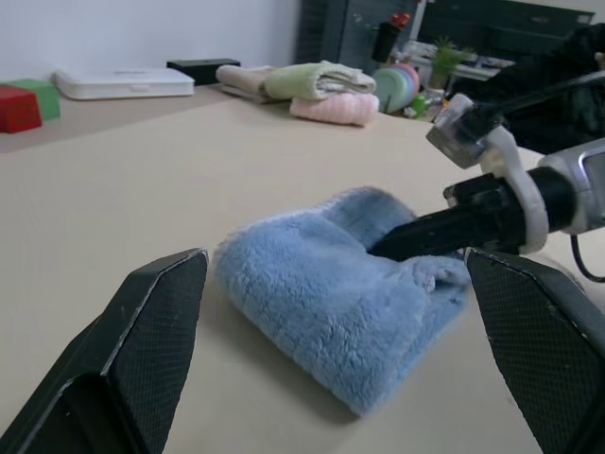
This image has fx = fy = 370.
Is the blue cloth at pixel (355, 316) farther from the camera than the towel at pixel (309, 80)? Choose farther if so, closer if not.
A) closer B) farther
A
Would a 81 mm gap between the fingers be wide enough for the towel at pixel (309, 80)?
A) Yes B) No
A
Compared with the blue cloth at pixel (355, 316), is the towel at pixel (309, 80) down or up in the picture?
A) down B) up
B
